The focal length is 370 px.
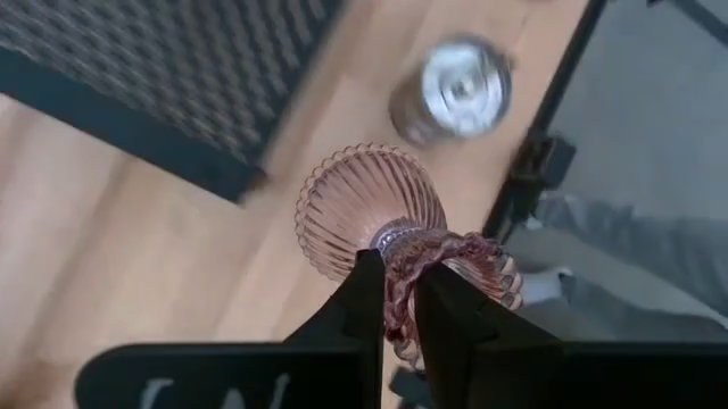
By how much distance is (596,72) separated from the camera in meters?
1.306

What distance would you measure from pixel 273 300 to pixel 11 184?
238 millimetres

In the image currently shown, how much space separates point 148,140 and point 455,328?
0.640 ft

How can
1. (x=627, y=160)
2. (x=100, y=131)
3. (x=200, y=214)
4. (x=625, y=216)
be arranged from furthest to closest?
(x=627, y=160) > (x=625, y=216) > (x=200, y=214) > (x=100, y=131)

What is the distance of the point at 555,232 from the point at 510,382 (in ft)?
4.554

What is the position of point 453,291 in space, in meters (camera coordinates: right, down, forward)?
(0.018, 0.018, 0.078)

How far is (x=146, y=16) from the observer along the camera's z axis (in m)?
0.193

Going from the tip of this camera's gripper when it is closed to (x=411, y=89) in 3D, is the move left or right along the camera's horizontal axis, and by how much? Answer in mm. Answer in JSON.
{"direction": "right", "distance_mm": 26}

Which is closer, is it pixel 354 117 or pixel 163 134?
pixel 163 134

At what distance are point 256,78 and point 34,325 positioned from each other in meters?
0.302

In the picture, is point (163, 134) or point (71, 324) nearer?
point (163, 134)

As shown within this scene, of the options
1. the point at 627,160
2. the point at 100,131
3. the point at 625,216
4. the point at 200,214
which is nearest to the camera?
the point at 100,131

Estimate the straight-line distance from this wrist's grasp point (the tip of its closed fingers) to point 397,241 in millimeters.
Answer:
10

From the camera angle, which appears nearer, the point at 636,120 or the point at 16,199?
the point at 16,199

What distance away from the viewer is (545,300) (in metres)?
1.279

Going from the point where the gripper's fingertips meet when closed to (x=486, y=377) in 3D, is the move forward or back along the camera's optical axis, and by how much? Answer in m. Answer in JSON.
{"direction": "back", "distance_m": 0.055}

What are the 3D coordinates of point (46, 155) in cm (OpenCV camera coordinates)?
(-27.0, -4.5, 30.7)

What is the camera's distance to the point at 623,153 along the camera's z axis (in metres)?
1.344

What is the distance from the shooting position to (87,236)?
1.035ft

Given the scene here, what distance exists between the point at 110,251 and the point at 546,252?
1.306 m

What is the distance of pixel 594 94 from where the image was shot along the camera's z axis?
1309 millimetres

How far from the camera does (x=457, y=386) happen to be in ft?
0.216

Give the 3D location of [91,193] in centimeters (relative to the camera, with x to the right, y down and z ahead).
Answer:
(-23.8, -1.2, 31.5)

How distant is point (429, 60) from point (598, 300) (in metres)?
1.254

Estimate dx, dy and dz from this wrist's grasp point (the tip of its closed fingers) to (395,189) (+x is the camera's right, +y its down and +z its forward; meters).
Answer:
(0.000, -0.026, 0.025)

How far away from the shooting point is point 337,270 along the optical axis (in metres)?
0.139

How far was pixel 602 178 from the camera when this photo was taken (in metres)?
1.329
